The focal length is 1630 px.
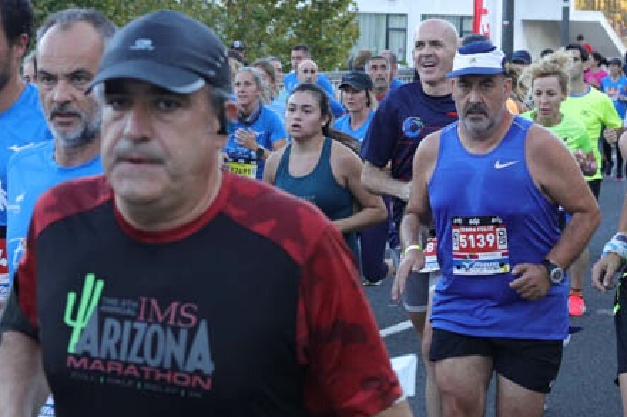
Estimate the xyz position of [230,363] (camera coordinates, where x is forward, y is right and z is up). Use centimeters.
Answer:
(268, -14, -25)

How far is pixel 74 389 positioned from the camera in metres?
2.81

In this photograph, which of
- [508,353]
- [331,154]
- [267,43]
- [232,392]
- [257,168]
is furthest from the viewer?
[267,43]

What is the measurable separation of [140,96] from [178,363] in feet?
1.47

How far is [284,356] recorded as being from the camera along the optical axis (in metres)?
2.72

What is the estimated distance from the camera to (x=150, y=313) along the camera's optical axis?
2.71m

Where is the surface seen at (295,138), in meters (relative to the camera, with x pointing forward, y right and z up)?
(9.73, -0.11, 0.42)

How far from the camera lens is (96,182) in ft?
9.57

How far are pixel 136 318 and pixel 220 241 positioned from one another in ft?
0.63

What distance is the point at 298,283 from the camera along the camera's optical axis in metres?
2.71

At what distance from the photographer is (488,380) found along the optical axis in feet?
21.1

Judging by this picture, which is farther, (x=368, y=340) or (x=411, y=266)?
(x=411, y=266)

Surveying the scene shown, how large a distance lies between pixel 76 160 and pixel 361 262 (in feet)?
23.6

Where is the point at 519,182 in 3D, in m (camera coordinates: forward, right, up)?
(6.42, 0.81, 0.10)

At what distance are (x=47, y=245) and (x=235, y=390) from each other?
0.45 meters

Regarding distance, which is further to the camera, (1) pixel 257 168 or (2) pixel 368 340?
(1) pixel 257 168

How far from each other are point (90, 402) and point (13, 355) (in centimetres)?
33

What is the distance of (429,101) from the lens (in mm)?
8753

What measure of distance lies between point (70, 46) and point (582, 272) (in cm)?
944

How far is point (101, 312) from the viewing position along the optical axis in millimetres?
2760

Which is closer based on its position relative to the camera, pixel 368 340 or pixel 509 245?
pixel 368 340

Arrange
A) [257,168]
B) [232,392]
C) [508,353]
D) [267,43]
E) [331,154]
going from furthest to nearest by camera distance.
[267,43] → [257,168] → [331,154] → [508,353] → [232,392]

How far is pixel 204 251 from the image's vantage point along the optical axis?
2703 millimetres
